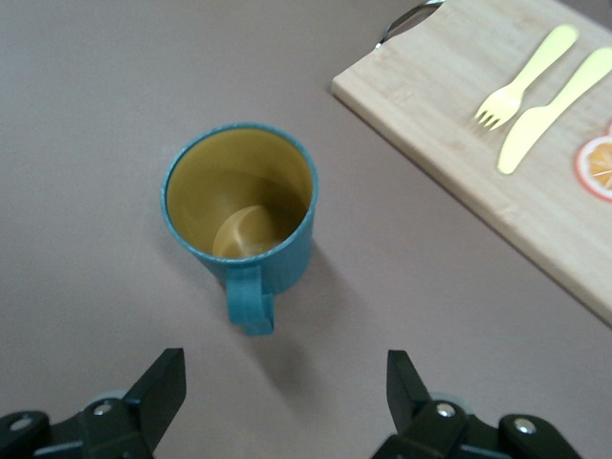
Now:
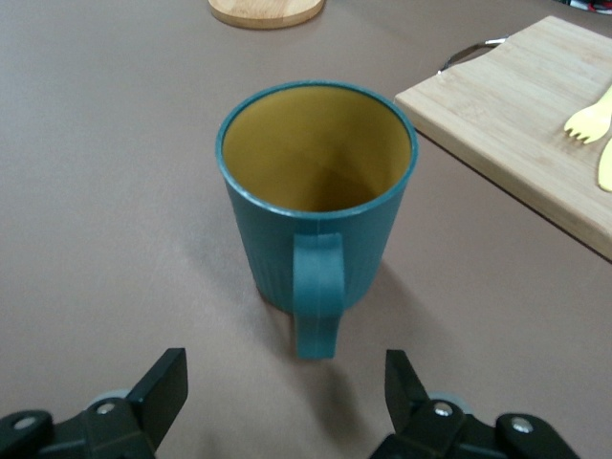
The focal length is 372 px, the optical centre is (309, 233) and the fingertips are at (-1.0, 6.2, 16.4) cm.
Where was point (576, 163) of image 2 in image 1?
[484, 147]
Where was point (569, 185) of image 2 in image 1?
[474, 169]
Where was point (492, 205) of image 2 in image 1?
[412, 187]
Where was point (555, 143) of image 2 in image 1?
[470, 126]
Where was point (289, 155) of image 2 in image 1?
[227, 172]
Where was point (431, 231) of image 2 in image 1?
[359, 215]
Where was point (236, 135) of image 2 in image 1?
[177, 181]
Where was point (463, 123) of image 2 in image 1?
[391, 108]
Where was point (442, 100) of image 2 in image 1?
[375, 82]
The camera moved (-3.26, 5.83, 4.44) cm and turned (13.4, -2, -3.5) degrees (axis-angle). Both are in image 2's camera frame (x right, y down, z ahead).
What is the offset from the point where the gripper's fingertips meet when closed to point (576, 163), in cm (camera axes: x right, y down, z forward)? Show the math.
Match in image 1: (484, 147)
Lens distortion: small
Corrected for the turn = (484, 147) rotated by (-13.4, 2, 3.5) degrees = (498, 246)
Disparity in y = 246 - 163 = 83 px
Pixels from centre = 246 - 233 = 13 px
Depth = (focal length * move down - pixels from centre * move ahead) / disparity = (372 * 5.83 - 13 * 4.44) / 83 = (2168.76 - 57.72) / 83 = 2111.04 / 83 = 25.4 cm
Right of the camera ≈ 18.5 cm
Down from the camera ≈ -4.8 cm
From the fingertips = (right, down, depth) - fingertips = (18.5, -4.8, 25.4) - (-1.0, 6.2, 16.4) = (19.5, -11.0, 9.0) cm
Between the fingers? no
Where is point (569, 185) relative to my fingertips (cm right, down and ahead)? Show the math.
Match in image 1: (474, 169)
Lens distortion: small
Corrected for the turn = (474, 169) rotated by (-13.4, 2, 3.5) degrees = (489, 267)
Disparity in y = 267 - 185 = 82 px
Pixels from centre = 267 - 233 = 34 px
Depth = (focal length * move down - pixels from centre * move ahead) / disparity = (372 * 5.83 - 34 * 4.44) / 82 = (2168.76 - 150.96) / 82 = 2017.8 / 82 = 24.6 cm
Right of the camera ≈ 17.4 cm
Down from the camera ≈ -3.3 cm
From the fingertips = (right, down, depth) - fingertips = (17.4, -3.3, 24.6) - (-1.0, 6.2, 16.4) = (18.4, -9.5, 8.2) cm
Between the fingers? no
